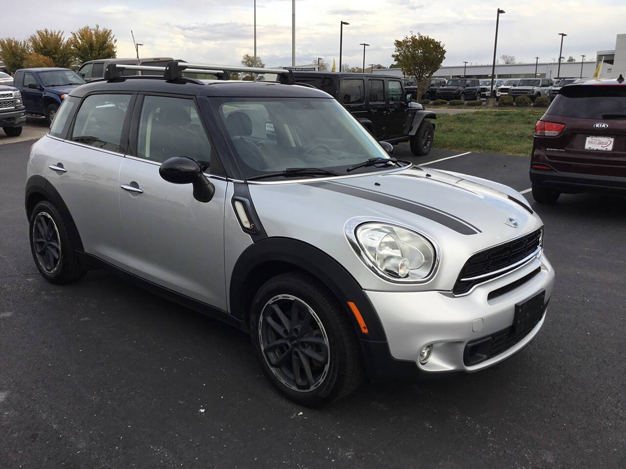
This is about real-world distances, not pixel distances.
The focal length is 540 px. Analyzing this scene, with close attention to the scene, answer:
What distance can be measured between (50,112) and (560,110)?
581 inches

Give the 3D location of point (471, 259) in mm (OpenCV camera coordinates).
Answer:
(749, 119, 2570)

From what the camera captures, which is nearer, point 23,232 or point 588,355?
point 588,355

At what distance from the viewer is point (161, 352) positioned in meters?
3.48

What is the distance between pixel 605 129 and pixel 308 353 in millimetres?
5264

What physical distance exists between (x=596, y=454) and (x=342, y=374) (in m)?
1.23

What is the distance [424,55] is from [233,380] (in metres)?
32.8

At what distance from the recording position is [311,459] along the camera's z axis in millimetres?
2496

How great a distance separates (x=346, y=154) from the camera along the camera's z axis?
12.1ft

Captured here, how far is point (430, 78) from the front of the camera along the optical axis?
1492 inches

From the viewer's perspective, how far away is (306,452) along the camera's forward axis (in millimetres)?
2545

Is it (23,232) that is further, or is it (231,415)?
(23,232)

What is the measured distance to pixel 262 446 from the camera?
258 centimetres

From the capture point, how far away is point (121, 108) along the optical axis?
12.7 feet

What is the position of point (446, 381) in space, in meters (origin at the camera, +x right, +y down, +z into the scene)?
(0.75, 0.83, 3.07)

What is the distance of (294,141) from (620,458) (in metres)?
2.46

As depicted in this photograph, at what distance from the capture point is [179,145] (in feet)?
11.4

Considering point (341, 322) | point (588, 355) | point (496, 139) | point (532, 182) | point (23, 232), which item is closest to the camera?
point (341, 322)

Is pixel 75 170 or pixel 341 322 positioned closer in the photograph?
pixel 341 322

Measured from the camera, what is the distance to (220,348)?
3547 mm

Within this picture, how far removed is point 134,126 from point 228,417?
6.85 ft

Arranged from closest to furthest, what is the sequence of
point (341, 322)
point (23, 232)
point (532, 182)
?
point (341, 322), point (23, 232), point (532, 182)

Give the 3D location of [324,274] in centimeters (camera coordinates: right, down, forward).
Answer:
(5, 19, 260)
